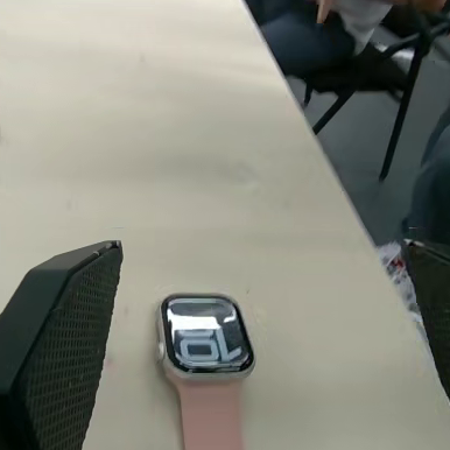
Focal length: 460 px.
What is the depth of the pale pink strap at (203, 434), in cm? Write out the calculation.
True size ≈ 2.1 cm
Opposite edges: (183, 436), (240, 432)
Size in the image = √((240 - 183)² + (436 - 432)²) = 57 px
Depth = focal length × true size / size in the image = 460 × 2.1 / 57 = 16.9 cm
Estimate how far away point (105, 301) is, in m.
0.093
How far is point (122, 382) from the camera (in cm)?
17.3
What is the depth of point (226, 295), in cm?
20.9
